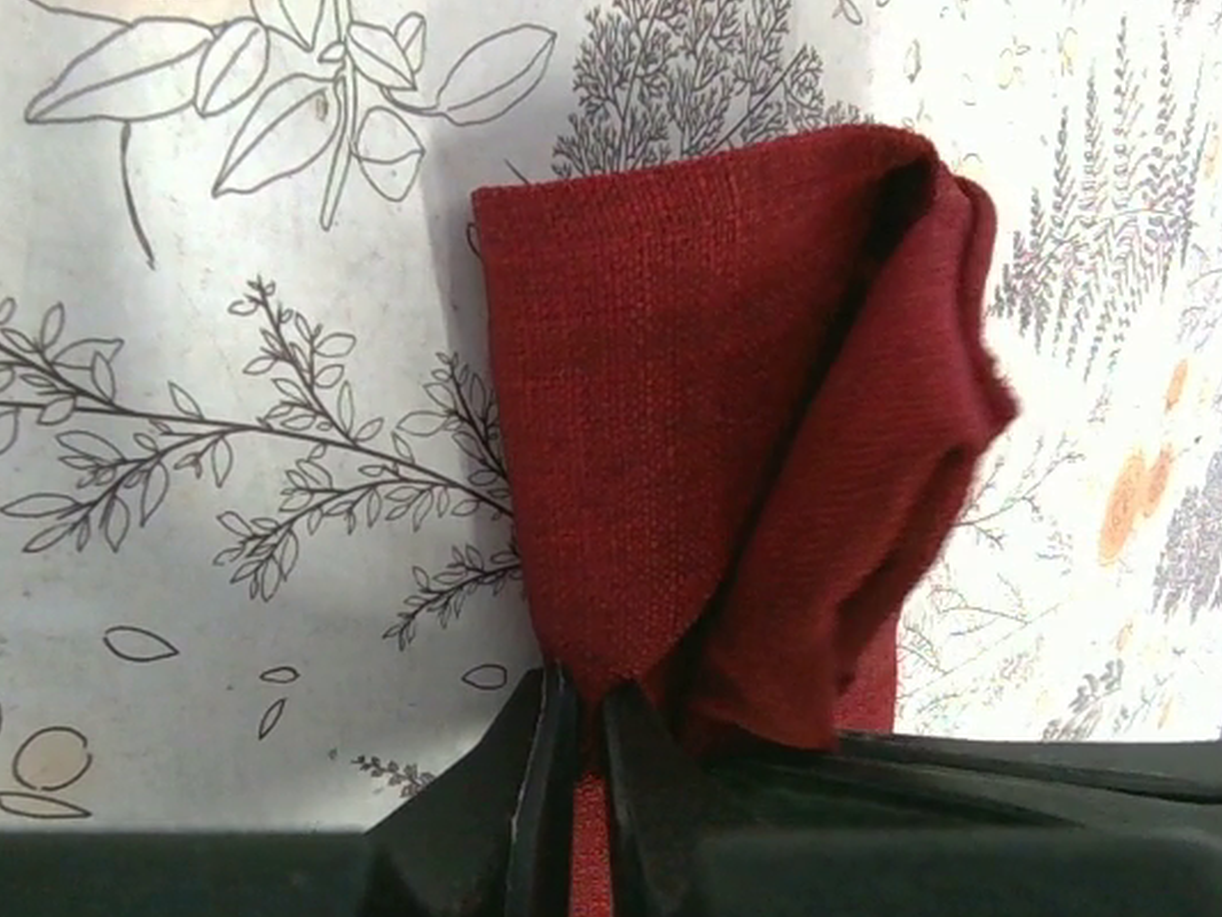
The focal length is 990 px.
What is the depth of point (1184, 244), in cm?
33.2
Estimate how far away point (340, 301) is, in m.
0.111
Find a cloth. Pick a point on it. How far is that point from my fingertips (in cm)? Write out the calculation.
Where the fingertips would meet: at (581, 680), depth ~ 14.9 cm
Cloth: at (757, 402), depth ~ 13.1 cm
Forward = object depth - fingertip depth = 13.1 - 14.9 = -1.8 cm
Right of the fingertips ~ 2.4 cm
Down from the fingertips ~ -3.9 cm
Straight-line distance = sqrt(forward**2 + right**2 + down**2) = sqrt((-1.8)**2 + 2.4**2 + (-3.9)**2) = 4.9 cm
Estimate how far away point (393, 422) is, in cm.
12.0
